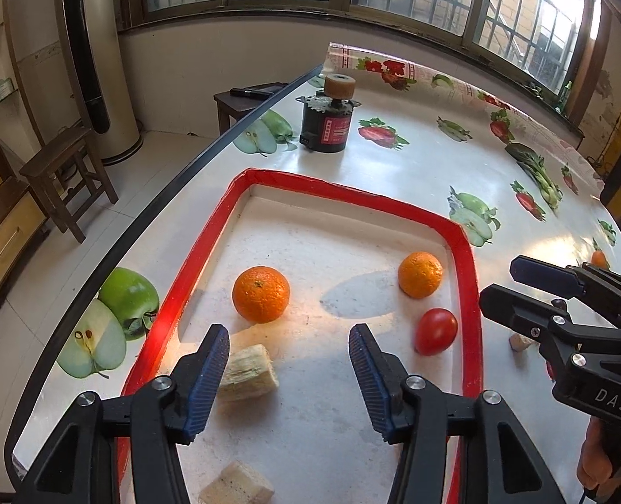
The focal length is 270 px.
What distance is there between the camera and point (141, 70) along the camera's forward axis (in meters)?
1.230

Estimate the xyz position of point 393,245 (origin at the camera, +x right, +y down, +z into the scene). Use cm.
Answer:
(7.3, -0.6, 23.1)

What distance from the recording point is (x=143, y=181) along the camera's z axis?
1.335m

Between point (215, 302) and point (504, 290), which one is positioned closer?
point (504, 290)

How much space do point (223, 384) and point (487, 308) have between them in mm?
145

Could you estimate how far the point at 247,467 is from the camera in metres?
0.106

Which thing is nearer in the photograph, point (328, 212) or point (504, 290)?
point (504, 290)

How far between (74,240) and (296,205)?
1441 millimetres

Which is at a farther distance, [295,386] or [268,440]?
[295,386]

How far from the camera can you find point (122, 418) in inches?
2.22

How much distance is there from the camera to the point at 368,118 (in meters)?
0.389

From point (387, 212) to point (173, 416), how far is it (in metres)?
0.217

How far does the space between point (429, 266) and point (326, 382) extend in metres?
0.107

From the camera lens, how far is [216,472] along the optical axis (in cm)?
11.2

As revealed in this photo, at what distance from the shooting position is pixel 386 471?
0.406ft

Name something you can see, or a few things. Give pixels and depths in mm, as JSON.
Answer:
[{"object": "red tomato", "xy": [436, 331], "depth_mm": 159}, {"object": "rolled cloth", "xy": [391, 65], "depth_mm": 398}, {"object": "black cylindrical motor", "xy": [326, 124], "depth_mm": 281}, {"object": "red-rimmed white tray", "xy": [346, 193], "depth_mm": 226}]

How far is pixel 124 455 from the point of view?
95mm

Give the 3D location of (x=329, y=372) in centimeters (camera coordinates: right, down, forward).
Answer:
(1.3, 7.6, 16.1)
